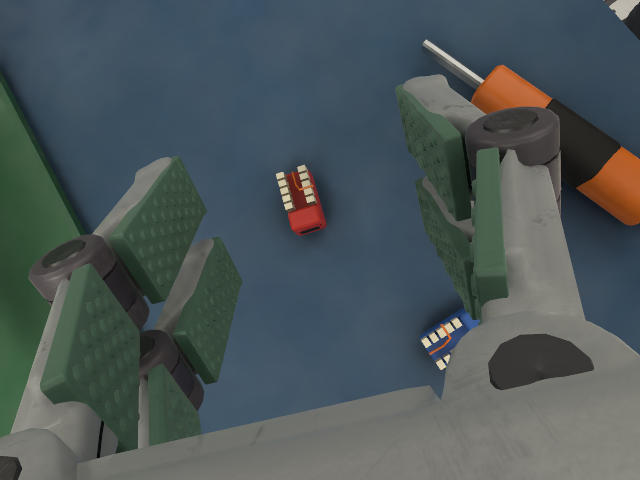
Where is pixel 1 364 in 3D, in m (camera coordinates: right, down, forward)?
(-0.186, 0.073, 0.259)

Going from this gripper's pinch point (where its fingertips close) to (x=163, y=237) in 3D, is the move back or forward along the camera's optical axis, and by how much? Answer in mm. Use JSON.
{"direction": "back", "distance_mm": 17}

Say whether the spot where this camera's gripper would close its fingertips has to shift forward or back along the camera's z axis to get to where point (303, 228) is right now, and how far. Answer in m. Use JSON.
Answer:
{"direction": "forward", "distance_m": 0.104}

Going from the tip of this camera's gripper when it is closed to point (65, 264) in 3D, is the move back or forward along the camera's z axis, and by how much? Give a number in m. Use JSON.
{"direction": "back", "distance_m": 0.041}

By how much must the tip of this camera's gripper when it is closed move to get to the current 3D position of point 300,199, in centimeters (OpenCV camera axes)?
(-0.8, -1.5, 10.9)

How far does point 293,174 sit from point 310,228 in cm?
3.1

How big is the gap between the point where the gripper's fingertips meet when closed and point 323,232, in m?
0.119

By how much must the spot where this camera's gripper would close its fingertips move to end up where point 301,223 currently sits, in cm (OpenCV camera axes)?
(-0.7, -0.2, 10.1)

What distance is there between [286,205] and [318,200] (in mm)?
20

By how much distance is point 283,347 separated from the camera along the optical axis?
24.4cm

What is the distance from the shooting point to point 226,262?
0.486 ft

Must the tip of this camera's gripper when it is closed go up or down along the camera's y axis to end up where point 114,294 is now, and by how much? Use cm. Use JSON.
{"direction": "down", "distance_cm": 1.8}

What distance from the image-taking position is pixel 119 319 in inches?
3.45

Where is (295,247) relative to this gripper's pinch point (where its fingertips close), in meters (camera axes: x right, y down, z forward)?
(-0.011, 0.011, 0.121)

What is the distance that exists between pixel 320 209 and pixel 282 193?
0.022 meters

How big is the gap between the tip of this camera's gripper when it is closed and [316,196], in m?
0.111

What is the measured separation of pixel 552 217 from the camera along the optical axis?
0.063 m

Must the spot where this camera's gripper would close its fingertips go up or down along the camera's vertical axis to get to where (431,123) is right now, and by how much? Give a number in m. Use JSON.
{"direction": "up", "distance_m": 0.018}

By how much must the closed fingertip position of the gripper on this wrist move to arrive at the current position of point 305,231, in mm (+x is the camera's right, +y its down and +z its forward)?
(-5, 2, 111)

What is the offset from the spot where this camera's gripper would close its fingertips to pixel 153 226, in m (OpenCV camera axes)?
(-0.038, 0.003, -0.021)
